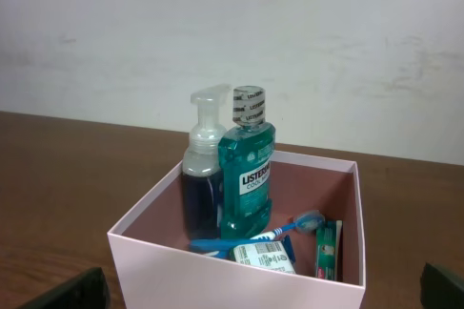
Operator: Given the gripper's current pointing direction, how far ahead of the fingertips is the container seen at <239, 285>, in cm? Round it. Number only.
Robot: 10
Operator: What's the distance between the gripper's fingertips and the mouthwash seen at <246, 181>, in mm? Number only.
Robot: 229
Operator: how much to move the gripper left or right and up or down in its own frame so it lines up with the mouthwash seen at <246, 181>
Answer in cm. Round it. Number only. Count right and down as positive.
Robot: -1, 7
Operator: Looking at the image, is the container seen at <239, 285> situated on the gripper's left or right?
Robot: left
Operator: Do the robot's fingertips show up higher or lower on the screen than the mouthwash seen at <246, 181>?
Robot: lower
